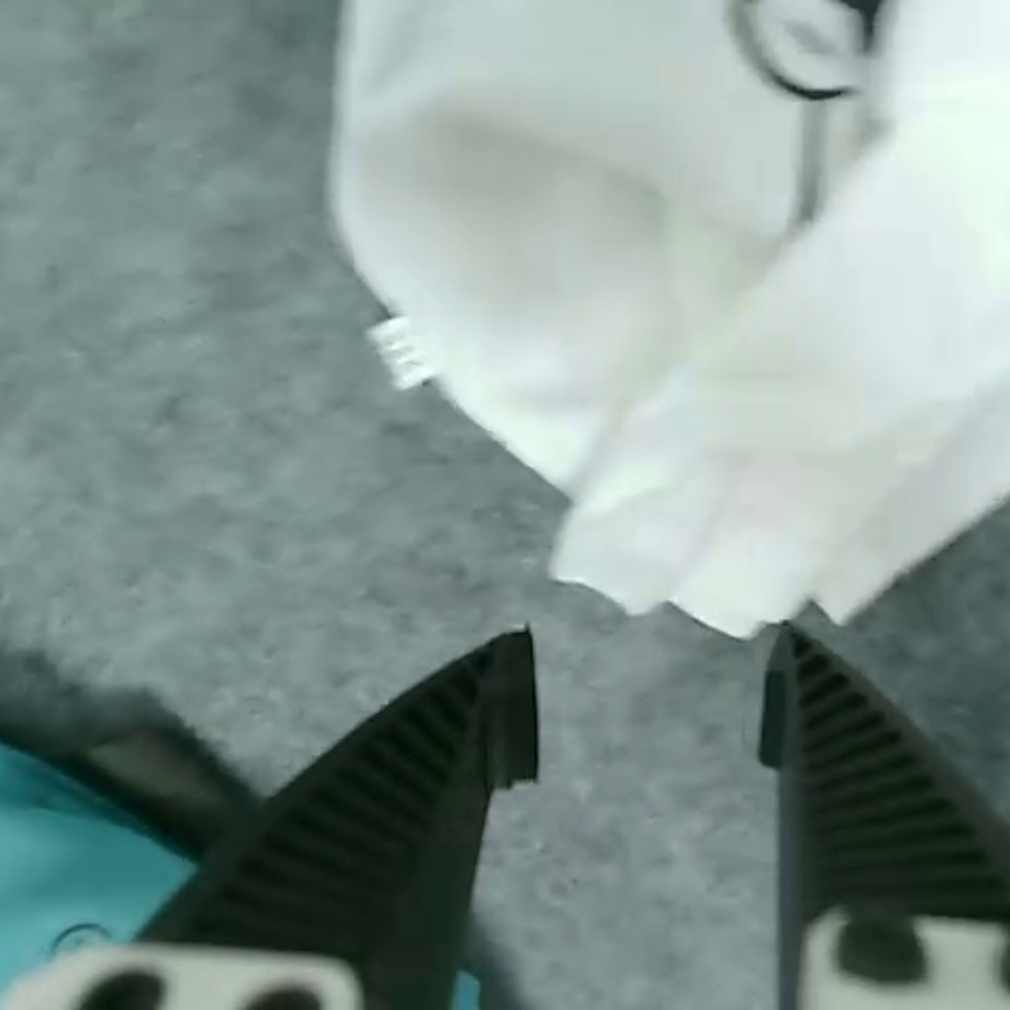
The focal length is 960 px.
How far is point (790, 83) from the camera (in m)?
0.175
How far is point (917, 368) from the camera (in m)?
0.181
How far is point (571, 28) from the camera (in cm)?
17.0
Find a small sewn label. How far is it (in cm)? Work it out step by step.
Position in the image: (410, 372)
Endpoints: (385, 321), (417, 385)
Size in pixels = √((417 − 385)² + (385 − 321)²) = 72 px
True size ≈ 1.5 cm
Depth = focal length × true size / size in pixels = 960 × 1.5 / 72 = 20.0 cm
